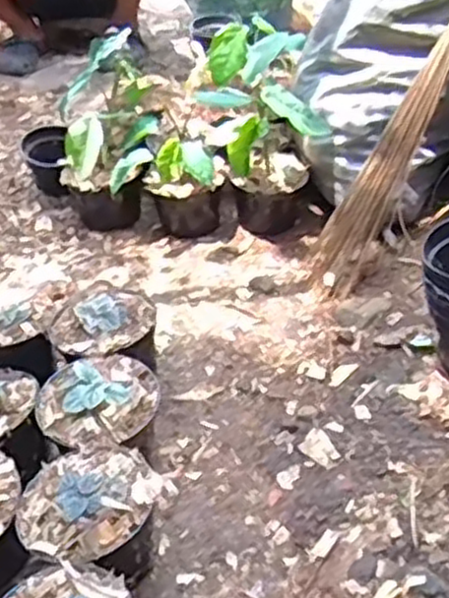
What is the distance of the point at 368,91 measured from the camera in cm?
133.4

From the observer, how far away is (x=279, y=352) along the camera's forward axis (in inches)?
46.55

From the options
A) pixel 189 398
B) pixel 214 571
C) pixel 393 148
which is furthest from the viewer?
pixel 393 148

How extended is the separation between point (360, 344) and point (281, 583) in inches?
16.96

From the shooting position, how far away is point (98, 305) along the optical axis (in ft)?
3.565

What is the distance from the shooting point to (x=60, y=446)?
0.942 metres

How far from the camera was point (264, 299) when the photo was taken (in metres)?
1.298

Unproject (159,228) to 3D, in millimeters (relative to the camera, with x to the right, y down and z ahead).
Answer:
(-124, -138, 1499)

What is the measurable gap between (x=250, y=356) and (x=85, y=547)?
453mm

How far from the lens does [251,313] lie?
4.168 ft

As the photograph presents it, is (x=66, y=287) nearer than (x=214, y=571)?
No

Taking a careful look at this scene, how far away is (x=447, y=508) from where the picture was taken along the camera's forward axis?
36.71 inches

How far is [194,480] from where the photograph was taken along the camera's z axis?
989 millimetres

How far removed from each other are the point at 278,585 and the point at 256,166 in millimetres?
795

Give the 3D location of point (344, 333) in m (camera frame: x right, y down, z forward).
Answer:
(0.192, 0.055, 1.208)

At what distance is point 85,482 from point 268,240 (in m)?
0.705

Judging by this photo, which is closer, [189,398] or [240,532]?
[240,532]

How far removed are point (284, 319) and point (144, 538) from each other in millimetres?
493

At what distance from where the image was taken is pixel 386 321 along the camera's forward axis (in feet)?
4.019

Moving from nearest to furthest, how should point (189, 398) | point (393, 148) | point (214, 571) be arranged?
point (214, 571) → point (189, 398) → point (393, 148)

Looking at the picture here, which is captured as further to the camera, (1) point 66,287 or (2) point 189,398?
(1) point 66,287

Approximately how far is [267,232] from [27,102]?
0.780 metres

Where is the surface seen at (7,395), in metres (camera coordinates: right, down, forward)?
(-0.268, 0.120, 0.981)
